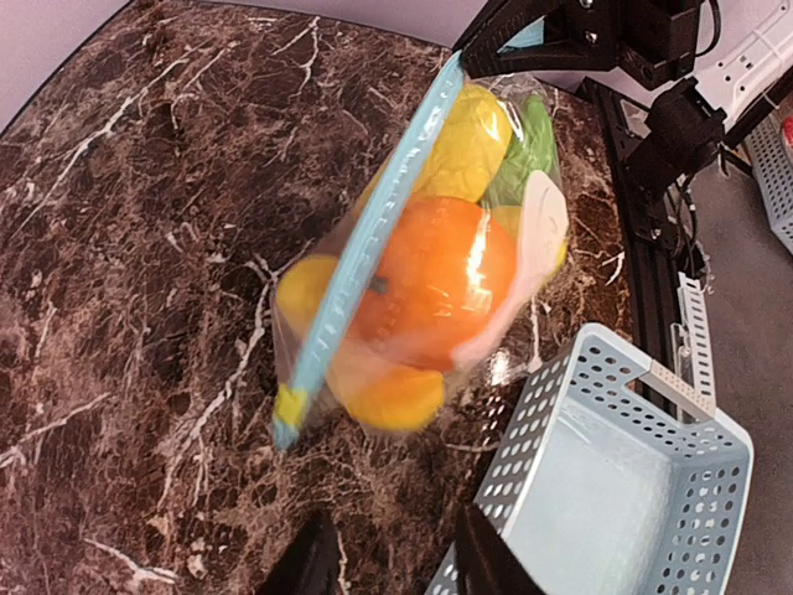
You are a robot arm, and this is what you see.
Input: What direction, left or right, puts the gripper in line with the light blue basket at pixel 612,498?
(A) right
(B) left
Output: A
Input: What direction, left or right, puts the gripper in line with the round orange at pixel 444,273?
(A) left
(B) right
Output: B
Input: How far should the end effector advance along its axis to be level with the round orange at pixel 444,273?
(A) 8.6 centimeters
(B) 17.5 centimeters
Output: A
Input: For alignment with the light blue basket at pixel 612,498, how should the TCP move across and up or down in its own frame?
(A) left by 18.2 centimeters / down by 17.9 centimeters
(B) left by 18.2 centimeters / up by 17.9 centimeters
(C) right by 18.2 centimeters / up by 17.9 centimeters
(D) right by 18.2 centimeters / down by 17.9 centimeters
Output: D
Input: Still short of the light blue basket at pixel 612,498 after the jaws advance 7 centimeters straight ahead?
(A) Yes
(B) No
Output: A
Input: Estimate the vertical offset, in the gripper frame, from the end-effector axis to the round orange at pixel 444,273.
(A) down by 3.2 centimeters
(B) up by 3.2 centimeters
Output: B
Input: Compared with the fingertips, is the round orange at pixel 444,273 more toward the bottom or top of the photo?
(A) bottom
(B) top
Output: B
